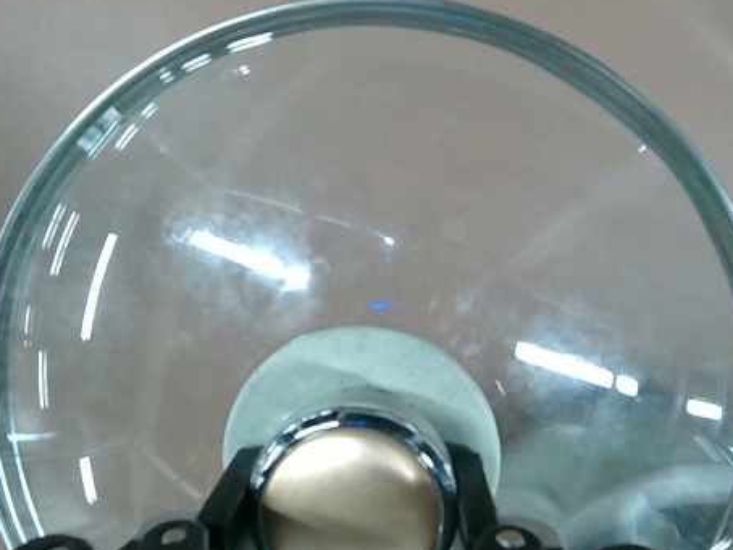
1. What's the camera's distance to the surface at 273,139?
21.9 cm.
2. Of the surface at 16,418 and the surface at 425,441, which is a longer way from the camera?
The surface at 16,418.
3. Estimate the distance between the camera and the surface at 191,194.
20.6 cm.
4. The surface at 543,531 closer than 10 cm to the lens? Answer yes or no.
No.
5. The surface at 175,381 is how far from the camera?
21.6 cm.
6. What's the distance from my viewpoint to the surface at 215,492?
13.7 cm.
